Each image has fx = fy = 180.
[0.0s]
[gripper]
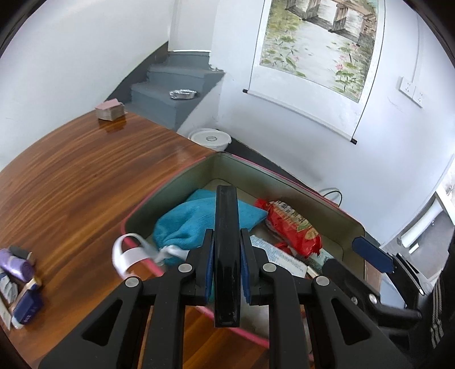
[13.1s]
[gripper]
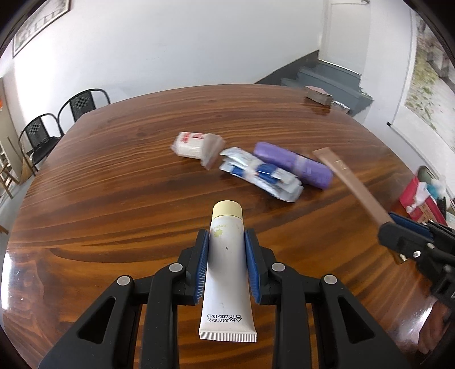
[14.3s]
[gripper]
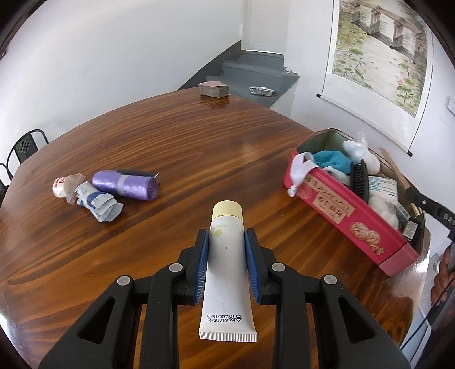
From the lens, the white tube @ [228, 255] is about 4.1 inches away.
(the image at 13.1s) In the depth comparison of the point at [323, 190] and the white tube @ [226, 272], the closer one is the white tube @ [226, 272].
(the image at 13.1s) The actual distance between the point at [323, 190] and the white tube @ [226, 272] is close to 7.3 inches.
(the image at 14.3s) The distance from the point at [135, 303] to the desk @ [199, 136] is 13.2 inches.
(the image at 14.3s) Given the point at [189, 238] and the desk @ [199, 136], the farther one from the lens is the desk @ [199, 136].
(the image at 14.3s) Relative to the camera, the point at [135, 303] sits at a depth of 2.4 inches.
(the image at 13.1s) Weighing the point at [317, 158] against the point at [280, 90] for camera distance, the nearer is the point at [317, 158].
